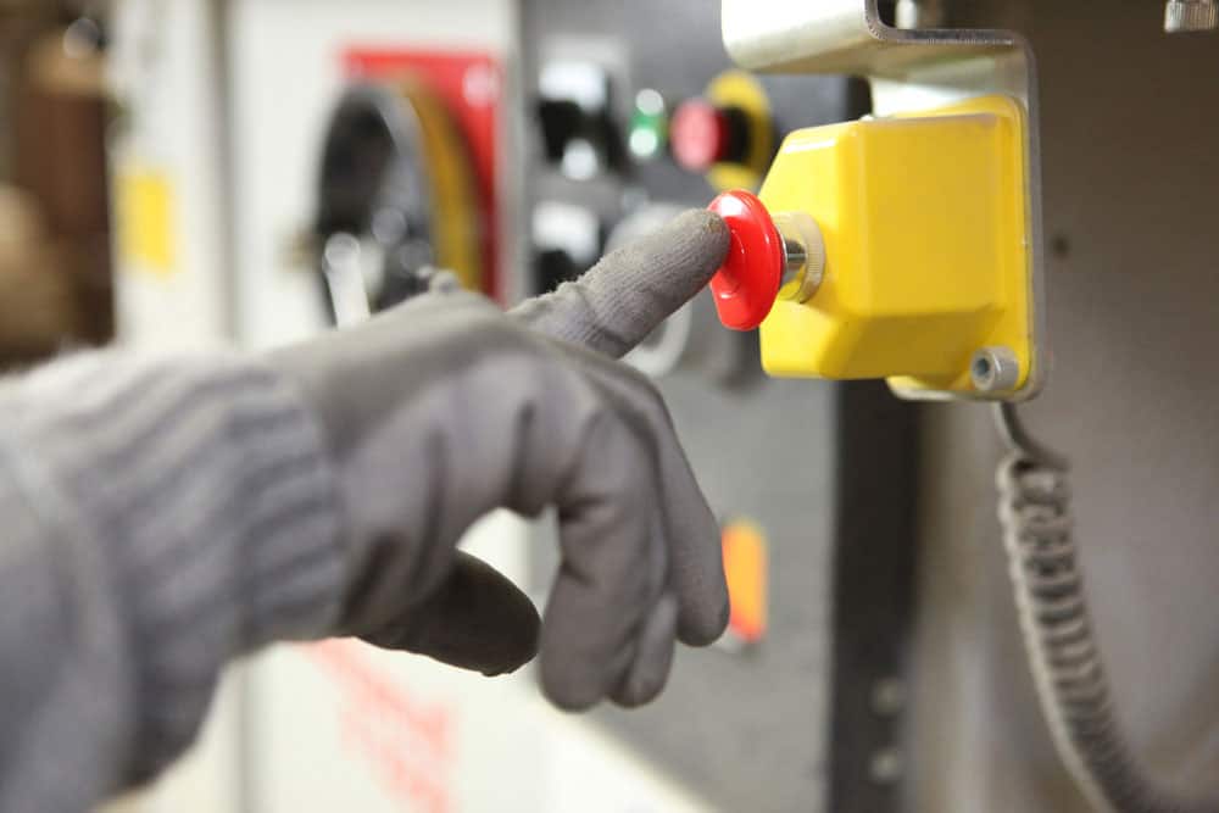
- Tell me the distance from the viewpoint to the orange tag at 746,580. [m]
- About 0.826 m.
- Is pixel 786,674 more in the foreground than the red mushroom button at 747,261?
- No.
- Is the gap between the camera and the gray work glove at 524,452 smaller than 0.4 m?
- No.
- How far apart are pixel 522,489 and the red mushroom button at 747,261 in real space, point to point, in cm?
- About 10.0 cm.
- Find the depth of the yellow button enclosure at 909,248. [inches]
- About 22.3 in.
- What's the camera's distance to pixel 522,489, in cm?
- About 51.7 cm.
